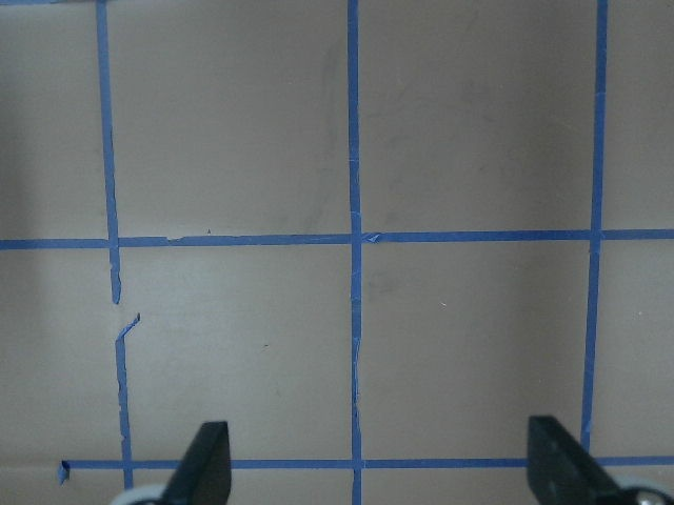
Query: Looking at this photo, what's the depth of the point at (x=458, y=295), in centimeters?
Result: roughly 48.8 centimeters
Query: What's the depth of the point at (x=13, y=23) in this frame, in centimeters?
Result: roughly 46.7 centimeters
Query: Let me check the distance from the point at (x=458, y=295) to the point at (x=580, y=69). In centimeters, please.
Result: roughly 24.3 centimeters
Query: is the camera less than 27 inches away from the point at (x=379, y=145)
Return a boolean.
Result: true
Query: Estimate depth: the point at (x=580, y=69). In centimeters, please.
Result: roughly 46.1 centimeters
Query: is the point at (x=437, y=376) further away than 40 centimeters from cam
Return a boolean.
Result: true
